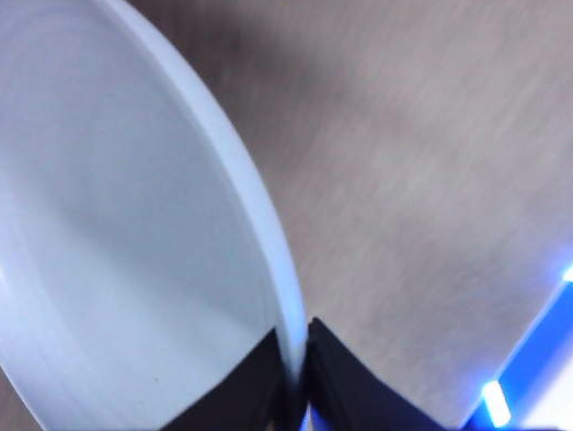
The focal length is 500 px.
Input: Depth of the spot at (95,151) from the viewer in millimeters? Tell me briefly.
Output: Depth: 166mm.
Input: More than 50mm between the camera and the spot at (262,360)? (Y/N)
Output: Y
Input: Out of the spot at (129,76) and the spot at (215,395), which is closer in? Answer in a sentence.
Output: The spot at (215,395) sits closer.
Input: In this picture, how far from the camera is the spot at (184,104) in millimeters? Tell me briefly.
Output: 101mm or so.
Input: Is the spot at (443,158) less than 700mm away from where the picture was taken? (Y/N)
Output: Y
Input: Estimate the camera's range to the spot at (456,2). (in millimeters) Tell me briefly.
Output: Depth: 321mm.
